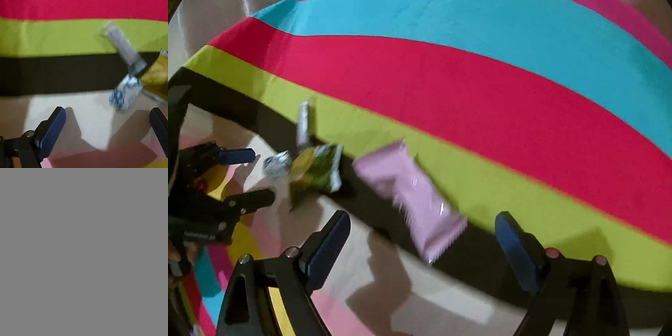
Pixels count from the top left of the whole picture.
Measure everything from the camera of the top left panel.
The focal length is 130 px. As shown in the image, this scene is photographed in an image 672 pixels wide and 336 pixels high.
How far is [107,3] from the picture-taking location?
0.416ft

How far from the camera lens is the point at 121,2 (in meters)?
0.12

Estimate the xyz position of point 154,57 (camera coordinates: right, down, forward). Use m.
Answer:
(0.079, -0.029, 0.123)

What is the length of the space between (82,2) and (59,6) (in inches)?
1.15

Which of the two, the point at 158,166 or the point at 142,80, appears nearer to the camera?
the point at 158,166

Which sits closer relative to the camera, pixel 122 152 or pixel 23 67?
pixel 122 152

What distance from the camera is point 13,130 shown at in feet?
0.37

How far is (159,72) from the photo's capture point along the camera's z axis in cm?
11.2

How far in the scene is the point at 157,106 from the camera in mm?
106

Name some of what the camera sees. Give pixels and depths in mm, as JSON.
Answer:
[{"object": "gold packet", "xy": [165, 79], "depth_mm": 109}]

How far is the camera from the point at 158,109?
94 mm

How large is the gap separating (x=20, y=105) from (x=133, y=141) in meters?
0.12

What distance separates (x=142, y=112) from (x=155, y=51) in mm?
75

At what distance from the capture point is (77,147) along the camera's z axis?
10.1 centimetres

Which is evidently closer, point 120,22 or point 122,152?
point 122,152

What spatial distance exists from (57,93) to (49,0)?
4.53 inches

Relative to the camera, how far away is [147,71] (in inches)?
4.62

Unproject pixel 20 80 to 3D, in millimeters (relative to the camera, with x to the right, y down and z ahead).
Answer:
(-71, -2, 127)
